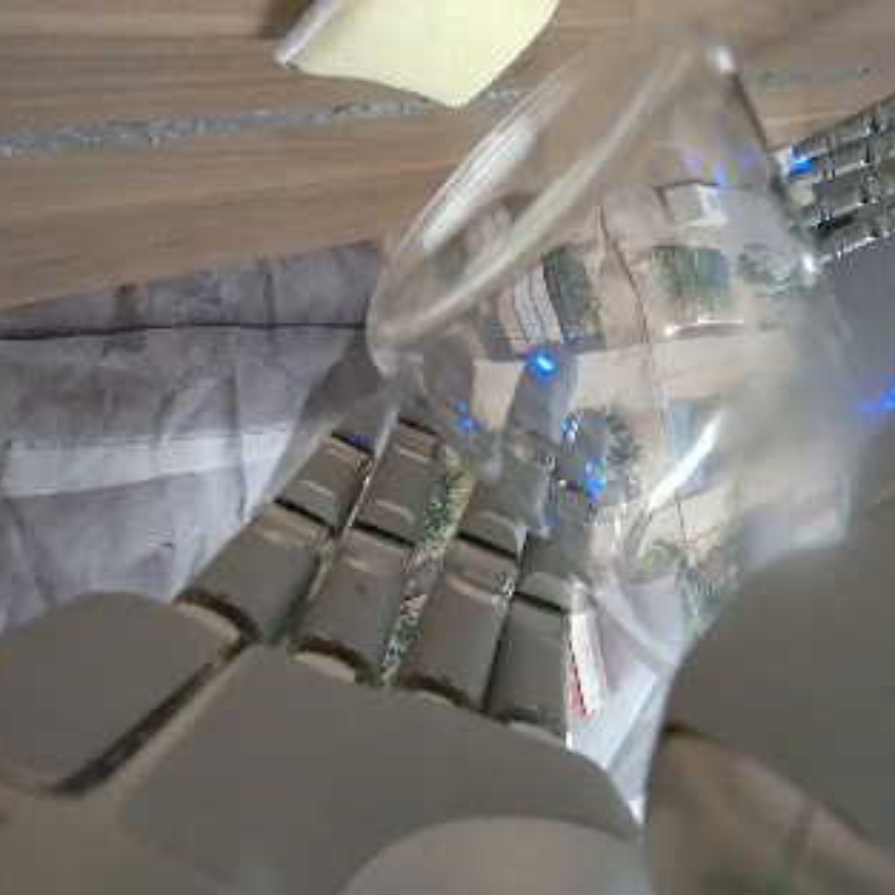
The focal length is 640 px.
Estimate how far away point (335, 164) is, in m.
0.429
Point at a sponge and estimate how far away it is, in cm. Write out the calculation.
Pixel: (433, 47)
Edge pixels: (278, 52), (518, 52)
Apparent span = 518 − 278 = 240 px
Real span ≈ 11.2 cm
Distance = focal length × real span / apparent span = 640 × 11.2 / 240 = 29.9 cm
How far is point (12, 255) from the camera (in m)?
0.399
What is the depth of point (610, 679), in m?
0.824
